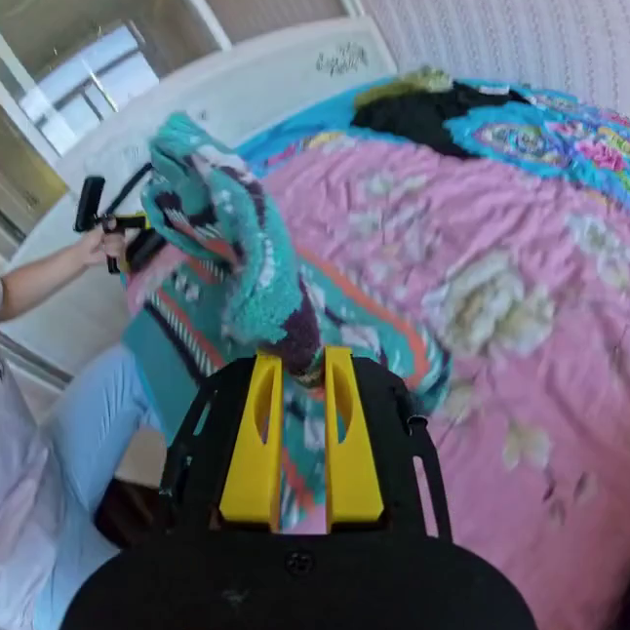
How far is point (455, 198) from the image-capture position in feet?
1.43

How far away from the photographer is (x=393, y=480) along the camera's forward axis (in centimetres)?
6.2

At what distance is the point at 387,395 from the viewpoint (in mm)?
90

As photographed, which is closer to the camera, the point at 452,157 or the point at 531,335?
the point at 531,335

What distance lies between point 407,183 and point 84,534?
0.86 m

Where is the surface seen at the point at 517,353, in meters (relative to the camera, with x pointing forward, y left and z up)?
(0.258, -0.226, -0.036)

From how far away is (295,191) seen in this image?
63.9 centimetres

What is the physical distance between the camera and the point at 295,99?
117.0 cm

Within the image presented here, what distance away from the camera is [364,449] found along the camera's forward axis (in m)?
0.07

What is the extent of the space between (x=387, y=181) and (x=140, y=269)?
2.333ft

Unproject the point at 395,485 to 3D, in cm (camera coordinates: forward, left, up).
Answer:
(6.1, -2.2, -4.3)

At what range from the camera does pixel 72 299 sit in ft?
3.57

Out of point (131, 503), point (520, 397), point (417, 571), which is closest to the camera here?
point (417, 571)

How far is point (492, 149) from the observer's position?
1.711 feet

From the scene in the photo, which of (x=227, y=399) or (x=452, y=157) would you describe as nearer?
(x=227, y=399)

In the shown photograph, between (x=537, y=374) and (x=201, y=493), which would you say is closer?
(x=201, y=493)

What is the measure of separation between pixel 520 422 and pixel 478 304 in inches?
6.02

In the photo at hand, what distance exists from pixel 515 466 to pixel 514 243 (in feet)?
1.00

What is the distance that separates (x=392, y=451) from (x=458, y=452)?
0.21 metres

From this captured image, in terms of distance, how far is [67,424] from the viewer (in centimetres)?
37.8

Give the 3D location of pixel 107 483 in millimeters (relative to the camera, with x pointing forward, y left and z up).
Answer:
(374, 407, -320)

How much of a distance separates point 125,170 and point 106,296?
0.67 metres

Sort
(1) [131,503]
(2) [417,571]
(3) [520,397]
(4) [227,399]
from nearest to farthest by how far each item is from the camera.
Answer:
1. (2) [417,571]
2. (4) [227,399]
3. (3) [520,397]
4. (1) [131,503]
